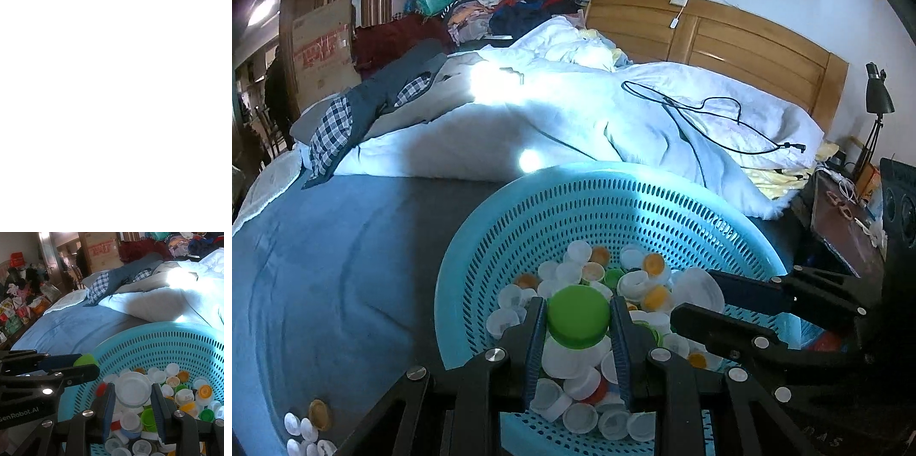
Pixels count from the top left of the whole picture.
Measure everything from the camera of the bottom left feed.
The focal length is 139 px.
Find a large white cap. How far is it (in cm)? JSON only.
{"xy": [133, 392], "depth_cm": 11.3}
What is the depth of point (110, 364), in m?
0.310
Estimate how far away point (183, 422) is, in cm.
6.5
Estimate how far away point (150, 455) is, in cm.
17.5
